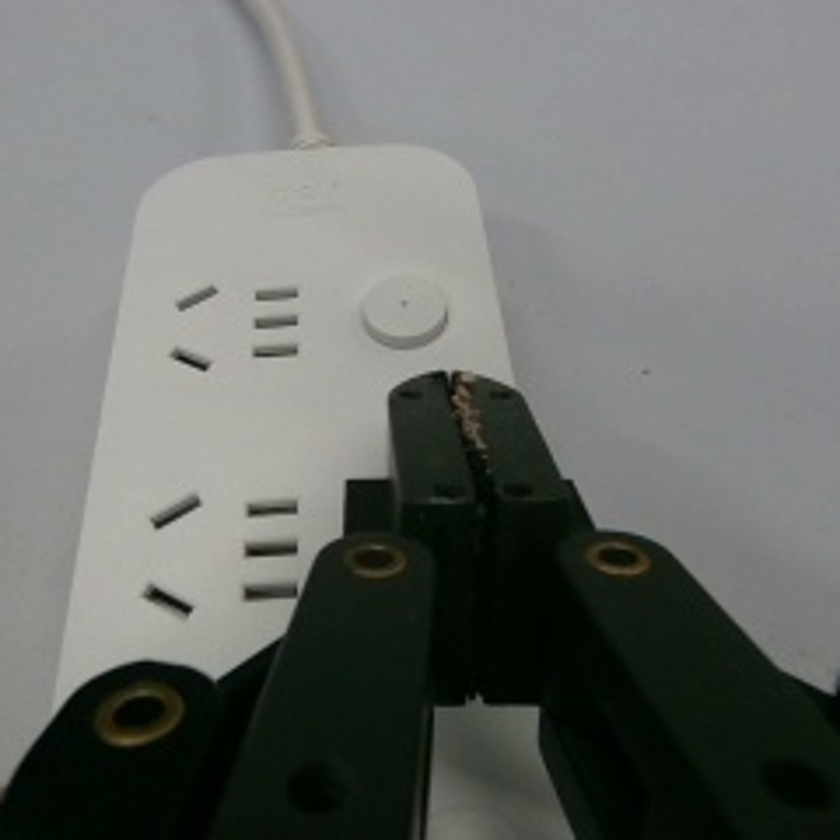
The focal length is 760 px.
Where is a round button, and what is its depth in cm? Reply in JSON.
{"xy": [404, 316], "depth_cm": 12.6}
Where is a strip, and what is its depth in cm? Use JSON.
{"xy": [239, 421], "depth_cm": 11.9}
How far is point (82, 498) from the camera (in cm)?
14.8
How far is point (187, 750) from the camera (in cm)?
5.4
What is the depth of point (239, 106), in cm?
21.9
